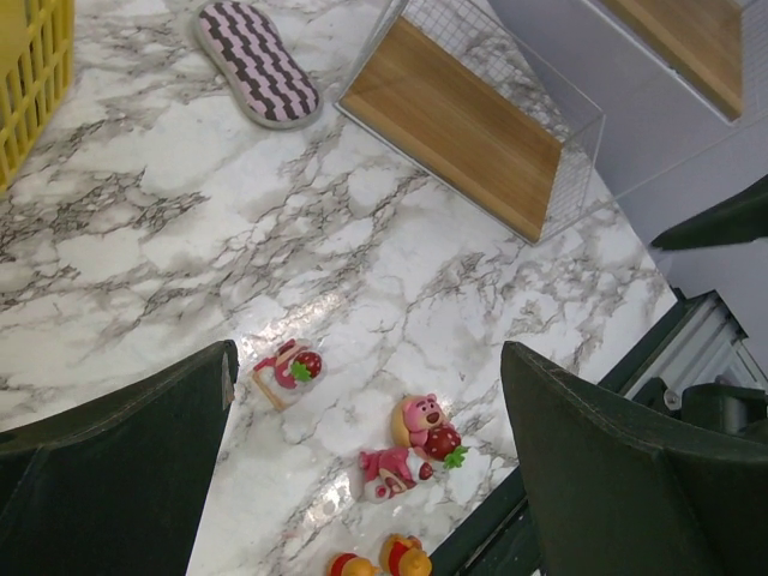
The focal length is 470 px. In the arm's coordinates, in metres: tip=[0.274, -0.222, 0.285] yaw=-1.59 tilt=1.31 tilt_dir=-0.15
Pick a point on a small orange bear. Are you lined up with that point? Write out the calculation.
Small orange bear: pixel (401, 557)
Spot straight below the gripper: (232, 437)
Offset right in the image ≈ 0.138 m
Offset up in the image ≈ -0.087 m
Image right, in the arm's axes = (cos(yaw), sin(yaw)) = (cos(-1.59), sin(-1.59)) = (-0.019, -1.000)
Image up, in the arm's axes = (-sin(yaw), cos(yaw)) = (1.000, -0.019)
Move = offset right × image right + offset up × image up = 0.138 × (-0.019, -1.000) + (-0.087) × (1.000, -0.019) = (-0.090, -0.136) m
Goal = tip + move = (0.274, -0.222) + (-0.090, -0.136) = (0.184, -0.358) m
Length of the move = √((-0.090)² + (-0.136)²) = 0.163 m
Lined up (within 0.02 m)? 0.163 ≥ 0.02, so no
